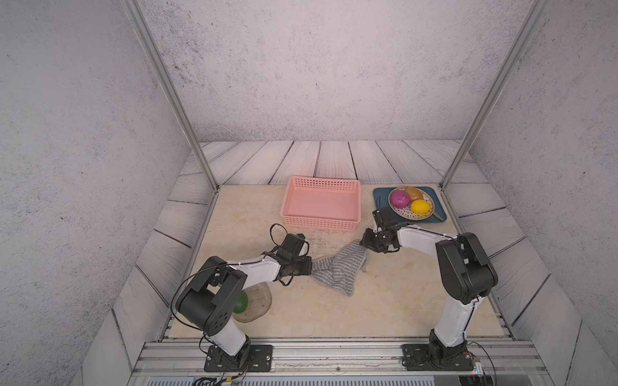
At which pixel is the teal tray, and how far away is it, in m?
(381, 195), 1.176 m
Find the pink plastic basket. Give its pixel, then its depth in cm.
(334, 198), 118.0 cm
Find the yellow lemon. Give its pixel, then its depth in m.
(418, 206), 1.093 m
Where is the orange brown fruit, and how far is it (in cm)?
(414, 193), 111.5 cm
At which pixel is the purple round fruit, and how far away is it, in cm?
(399, 198), 108.9 cm
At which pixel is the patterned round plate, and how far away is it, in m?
(410, 215), 1.095 m
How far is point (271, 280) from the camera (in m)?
0.658
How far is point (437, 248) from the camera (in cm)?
53.9
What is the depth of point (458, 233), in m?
1.063
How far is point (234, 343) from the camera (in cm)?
61.0
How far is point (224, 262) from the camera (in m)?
0.519
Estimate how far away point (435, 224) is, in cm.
108.7
